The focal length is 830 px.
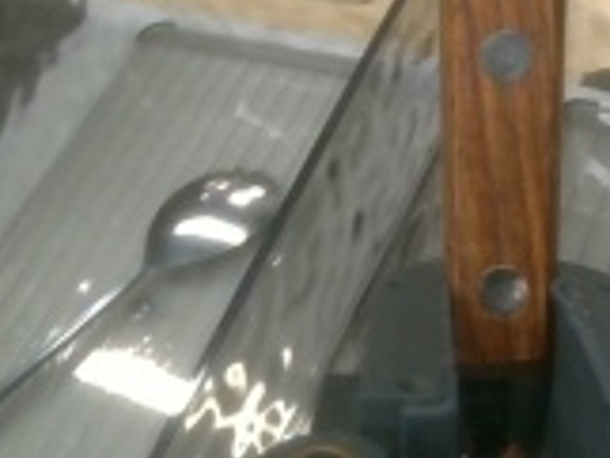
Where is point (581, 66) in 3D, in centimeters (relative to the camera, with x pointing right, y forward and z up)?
(9.7, 28.1, 5.7)

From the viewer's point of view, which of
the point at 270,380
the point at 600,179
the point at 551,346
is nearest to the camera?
the point at 551,346

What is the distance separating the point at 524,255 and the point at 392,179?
181mm

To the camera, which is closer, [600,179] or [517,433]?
[517,433]

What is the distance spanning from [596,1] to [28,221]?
0.732 ft

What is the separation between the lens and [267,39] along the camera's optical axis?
1.164 ft

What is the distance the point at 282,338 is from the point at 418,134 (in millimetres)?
93

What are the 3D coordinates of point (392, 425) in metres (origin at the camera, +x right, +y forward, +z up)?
(0.007, 0.068, -0.017)

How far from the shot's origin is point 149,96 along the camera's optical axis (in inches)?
14.00

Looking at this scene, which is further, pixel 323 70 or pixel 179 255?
pixel 323 70

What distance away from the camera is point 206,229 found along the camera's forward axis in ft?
0.998

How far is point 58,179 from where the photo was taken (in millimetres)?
343

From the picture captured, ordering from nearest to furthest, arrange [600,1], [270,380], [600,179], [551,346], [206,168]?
[551,346], [270,380], [600,1], [600,179], [206,168]

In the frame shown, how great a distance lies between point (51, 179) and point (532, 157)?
29.0 cm

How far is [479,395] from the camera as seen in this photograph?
87 millimetres

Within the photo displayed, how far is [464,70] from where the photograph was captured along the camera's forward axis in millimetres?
82

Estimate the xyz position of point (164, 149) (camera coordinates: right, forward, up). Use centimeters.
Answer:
(-5.3, 33.6, 3.1)

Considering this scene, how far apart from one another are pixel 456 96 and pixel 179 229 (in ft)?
0.763

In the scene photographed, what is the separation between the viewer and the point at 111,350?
0.952 feet

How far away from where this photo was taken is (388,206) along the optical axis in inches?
10.40

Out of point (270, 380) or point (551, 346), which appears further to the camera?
point (270, 380)

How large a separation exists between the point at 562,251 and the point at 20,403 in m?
0.188

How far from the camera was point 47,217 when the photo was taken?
0.333 meters
